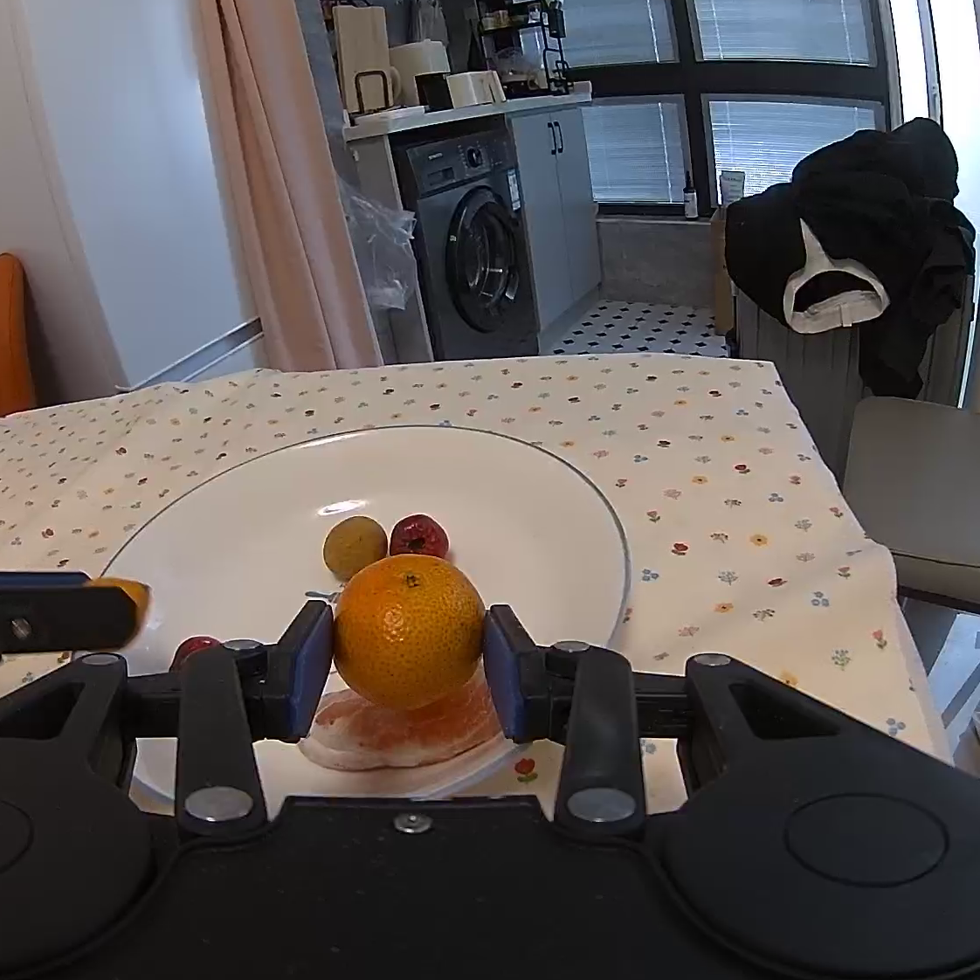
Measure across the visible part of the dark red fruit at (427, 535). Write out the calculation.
Actual size ≈ 2.2 cm
Opposite edges: (392, 533), (447, 537)
Size in pixels = √((447 − 392)² + (537 − 533)²) = 55 px
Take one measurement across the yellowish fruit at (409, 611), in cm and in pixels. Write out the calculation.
Actual size ≈ 3.3 cm
Opposite edges: (406, 709), (411, 555)
Size in pixels = √((411 − 406)² + (709 − 555)²) = 154 px
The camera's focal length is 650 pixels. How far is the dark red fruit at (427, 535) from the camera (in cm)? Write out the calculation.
Depth = focal length × actual size ÷ size in pixels = 650 × 2.2 ÷ 55 = 26.0 cm
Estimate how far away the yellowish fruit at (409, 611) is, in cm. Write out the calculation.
Depth = focal length × actual size ÷ size in pixels = 650 × 3.3 ÷ 154 = 13.9 cm
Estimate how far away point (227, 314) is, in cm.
120.1
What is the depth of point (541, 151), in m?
2.076
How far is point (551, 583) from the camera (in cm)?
23.3
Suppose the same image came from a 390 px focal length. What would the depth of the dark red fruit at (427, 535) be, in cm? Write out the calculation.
Depth = focal length × actual size ÷ size in pixels = 390 × 2.2 ÷ 55 = 15.6 cm
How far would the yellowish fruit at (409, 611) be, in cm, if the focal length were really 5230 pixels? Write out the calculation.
Depth = focal length × actual size ÷ size in pixels = 5230 × 3.3 ÷ 154 = 112.1 cm
